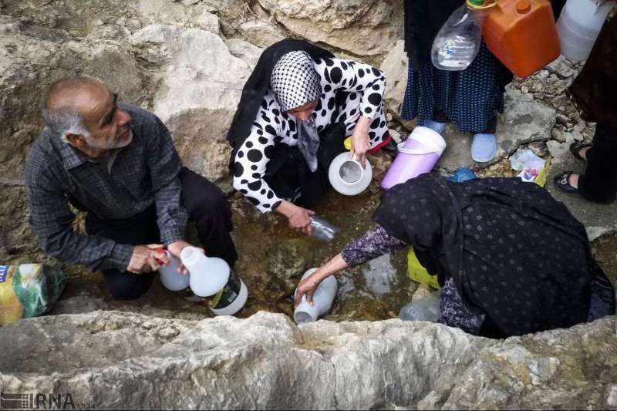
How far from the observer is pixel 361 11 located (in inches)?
151

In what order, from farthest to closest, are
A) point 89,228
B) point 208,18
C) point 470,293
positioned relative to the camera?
point 208,18, point 89,228, point 470,293

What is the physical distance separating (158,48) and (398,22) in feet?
5.88

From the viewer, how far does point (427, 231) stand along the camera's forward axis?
2.06 metres

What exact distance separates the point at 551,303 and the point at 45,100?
2.15 m

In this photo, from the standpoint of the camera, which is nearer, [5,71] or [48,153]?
[48,153]

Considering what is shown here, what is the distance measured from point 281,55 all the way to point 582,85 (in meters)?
1.56

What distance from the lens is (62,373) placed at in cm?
163

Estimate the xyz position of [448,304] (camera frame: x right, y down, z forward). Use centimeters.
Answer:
(60, 42, 225)

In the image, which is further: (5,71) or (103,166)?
(5,71)

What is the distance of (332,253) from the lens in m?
3.23

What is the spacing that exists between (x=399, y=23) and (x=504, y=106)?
1.03 metres

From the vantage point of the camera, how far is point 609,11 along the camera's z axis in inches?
105

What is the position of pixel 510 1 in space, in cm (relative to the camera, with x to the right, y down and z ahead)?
(103, -104, 267)

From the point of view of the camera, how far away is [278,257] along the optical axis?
3.19m

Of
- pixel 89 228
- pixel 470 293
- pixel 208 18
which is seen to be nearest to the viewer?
pixel 470 293

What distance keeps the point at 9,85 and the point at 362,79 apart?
1954 millimetres

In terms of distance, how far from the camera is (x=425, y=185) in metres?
2.13

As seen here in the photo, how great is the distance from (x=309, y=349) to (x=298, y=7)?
2.87m

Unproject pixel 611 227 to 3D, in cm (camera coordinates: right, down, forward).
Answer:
(176, 13, 304)

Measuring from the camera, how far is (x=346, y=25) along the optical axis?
153 inches

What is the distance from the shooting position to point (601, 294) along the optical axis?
8.03 feet

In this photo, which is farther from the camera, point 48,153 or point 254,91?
point 254,91
